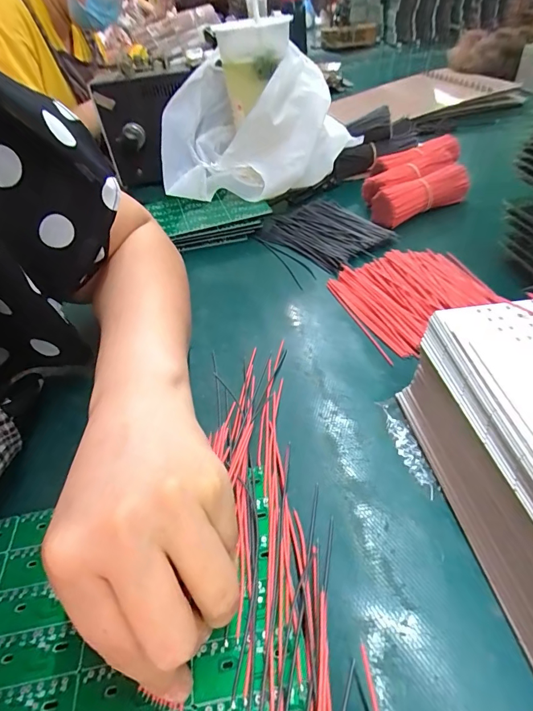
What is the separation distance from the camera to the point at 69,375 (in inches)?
12.69

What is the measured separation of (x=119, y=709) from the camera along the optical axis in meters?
0.16

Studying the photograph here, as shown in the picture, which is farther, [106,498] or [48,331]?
[48,331]

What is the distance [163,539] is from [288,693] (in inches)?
3.38

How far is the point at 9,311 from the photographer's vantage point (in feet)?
0.78

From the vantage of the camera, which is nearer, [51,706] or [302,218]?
[51,706]

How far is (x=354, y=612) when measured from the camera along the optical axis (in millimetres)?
181

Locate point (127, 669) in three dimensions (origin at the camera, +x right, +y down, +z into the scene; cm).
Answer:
(-4.8, 10.9, 13.9)

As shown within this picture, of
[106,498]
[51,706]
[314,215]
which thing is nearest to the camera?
[106,498]

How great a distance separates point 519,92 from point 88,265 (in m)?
0.78

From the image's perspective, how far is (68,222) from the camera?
0.24 meters

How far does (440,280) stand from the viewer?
0.34m

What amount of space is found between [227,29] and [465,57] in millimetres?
616

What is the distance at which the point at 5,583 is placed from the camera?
199mm

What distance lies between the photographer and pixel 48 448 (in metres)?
0.27

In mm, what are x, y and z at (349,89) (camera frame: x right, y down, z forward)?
(190, -610, 913)

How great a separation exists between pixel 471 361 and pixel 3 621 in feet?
0.84

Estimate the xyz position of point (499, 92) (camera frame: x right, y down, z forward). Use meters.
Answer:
(0.402, -0.455, 0.688)

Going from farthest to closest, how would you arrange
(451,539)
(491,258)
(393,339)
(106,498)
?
(491,258) > (393,339) > (451,539) > (106,498)

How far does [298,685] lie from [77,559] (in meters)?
0.10

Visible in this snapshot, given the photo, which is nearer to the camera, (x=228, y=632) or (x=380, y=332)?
(x=228, y=632)

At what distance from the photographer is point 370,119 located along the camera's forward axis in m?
0.53

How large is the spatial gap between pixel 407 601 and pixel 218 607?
0.09 meters
